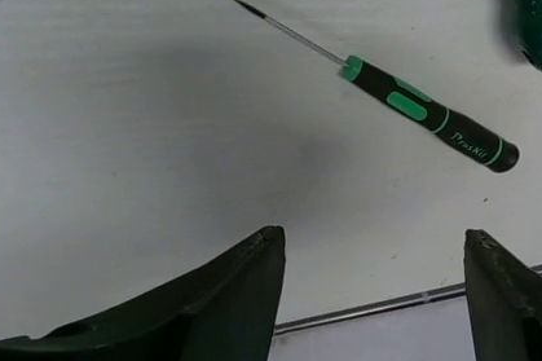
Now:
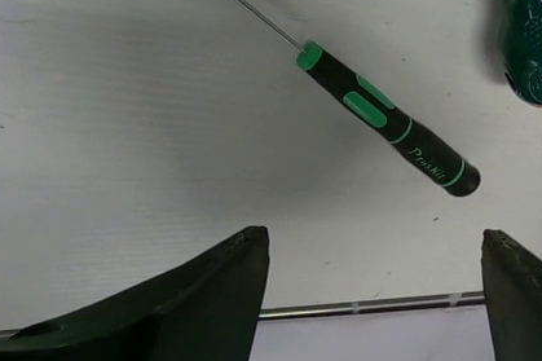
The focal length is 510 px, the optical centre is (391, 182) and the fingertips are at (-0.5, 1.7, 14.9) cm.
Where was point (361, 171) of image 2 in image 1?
[409, 165]
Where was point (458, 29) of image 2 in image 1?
[475, 21]
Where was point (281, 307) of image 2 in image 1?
[360, 305]
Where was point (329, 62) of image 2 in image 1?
[369, 71]
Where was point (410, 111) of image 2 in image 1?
[445, 102]
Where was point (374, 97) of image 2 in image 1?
[412, 94]
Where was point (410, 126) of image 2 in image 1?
[448, 115]
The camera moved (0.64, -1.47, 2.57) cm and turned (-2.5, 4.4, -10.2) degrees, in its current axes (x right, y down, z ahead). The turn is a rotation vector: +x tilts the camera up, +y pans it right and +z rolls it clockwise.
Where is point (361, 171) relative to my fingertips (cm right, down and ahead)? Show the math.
Same point in image 1: (409, 165)
Lens distortion: small
Corrected for the turn = (409, 165) rotated by (2.5, -4.4, 10.2) degrees = (375, 143)
Disparity in y = 143 - 171 = -28 px
Pixels from centre = 143 - 182 = -39 px
Depth = (focal length * move down - pixels from centre * move ahead) / disparity = (510 * (-1.47) - (-39) * 2.57) / (-28) = (-749.7 - (-100.23)) / (-28) = -649.47 / (-28) = 23.2 cm
Right of the camera = (x - centre x) * depth / focal length = (361 - 391) * 23.2 / 510 = -1.4 cm
Down from the camera = (y - centre y) * depth / focal length = (171 - 182) * 23.2 / 510 = -0.5 cm
Offset = (right, down, depth) - fingertips = (-1.4, -0.5, 23.2) - (-0.5, 1.7, 14.9) = (-0.9, -2.2, 8.3) cm
Between the fingers? no
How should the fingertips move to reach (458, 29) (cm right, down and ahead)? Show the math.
Same point in image 1: (475, 21)
Lens distortion: small
Corrected for the turn = (475, 21) rotated by (2.5, -4.4, 10.2) degrees = (465, 12)
Disparity in y = 12 - 29 = -17 px
Pixels from centre = 12 - 182 = -170 px
Depth = (focal length * move down - pixels from centre * move ahead) / disparity = (510 * (-1.47) - (-170) * 2.57) / (-17) = (-749.7 - (-436.9)) / (-17) = -312.8 / (-17) = 18.4 cm
Right of the camera = (x - centre x) * depth / focal length = (458 - 391) * 18.4 / 510 = 2.4 cm
Down from the camera = (y - centre y) * depth / focal length = (29 - 182) * 18.4 / 510 = -5.5 cm
Offset = (right, down, depth) - fingertips = (2.4, -5.5, 18.4) - (-0.5, 1.7, 14.9) = (2.9, -7.2, 3.5) cm
Between the fingers? no
